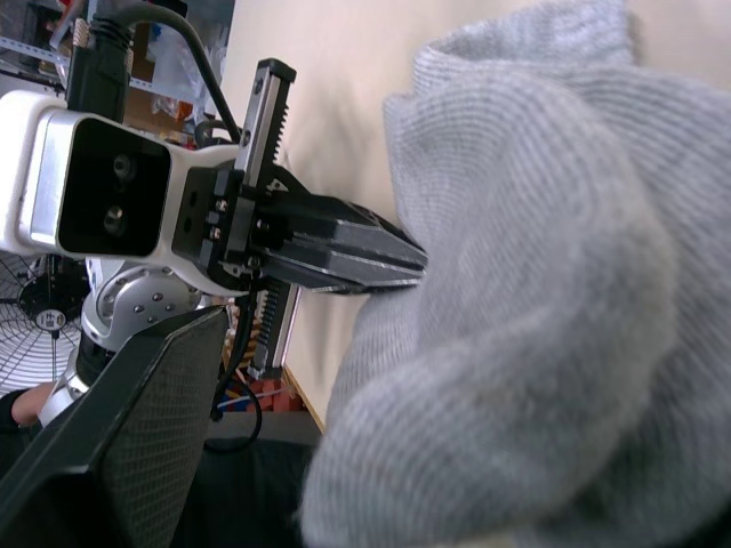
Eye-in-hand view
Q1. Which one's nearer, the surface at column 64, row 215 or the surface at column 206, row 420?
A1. the surface at column 206, row 420

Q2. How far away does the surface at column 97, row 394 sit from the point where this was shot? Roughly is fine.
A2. 6 centimetres

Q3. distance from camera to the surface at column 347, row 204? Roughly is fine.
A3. 13 centimetres

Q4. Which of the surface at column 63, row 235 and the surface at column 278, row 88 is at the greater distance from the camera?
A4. the surface at column 278, row 88

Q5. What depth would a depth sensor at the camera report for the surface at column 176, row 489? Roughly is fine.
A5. 7 centimetres

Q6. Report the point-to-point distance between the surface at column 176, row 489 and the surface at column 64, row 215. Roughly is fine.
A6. 8 centimetres

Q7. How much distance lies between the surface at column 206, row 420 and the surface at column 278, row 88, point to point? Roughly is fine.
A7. 12 centimetres

